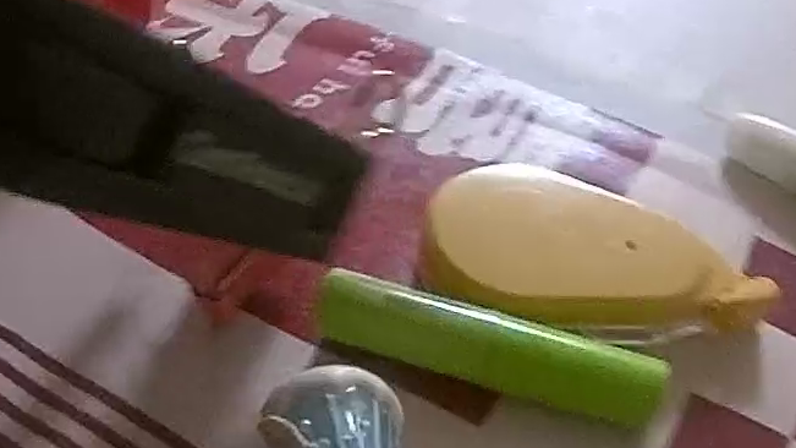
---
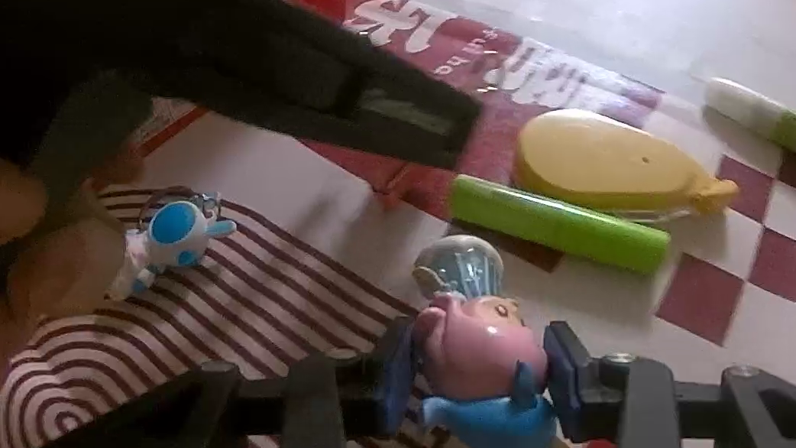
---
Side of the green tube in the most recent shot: right.
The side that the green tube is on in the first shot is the right.
